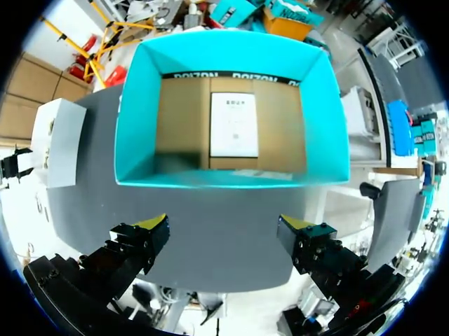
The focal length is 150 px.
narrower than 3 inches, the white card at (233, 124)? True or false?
False
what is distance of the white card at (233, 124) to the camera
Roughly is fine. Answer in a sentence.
I'd estimate 14 inches.
